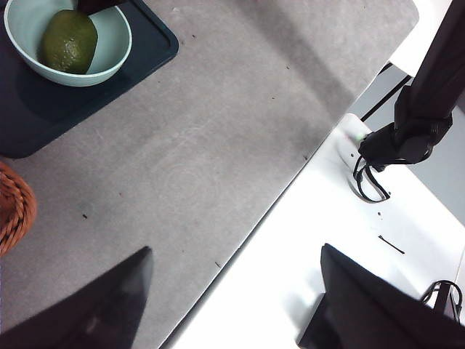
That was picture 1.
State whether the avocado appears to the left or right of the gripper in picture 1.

left

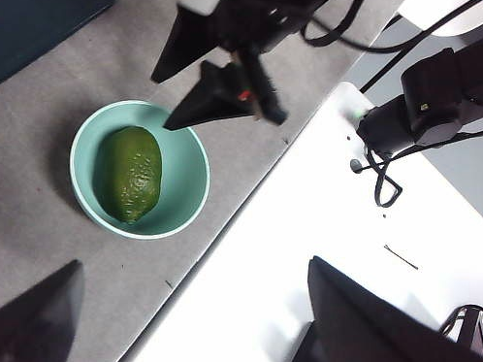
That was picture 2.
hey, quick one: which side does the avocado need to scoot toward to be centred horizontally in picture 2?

right

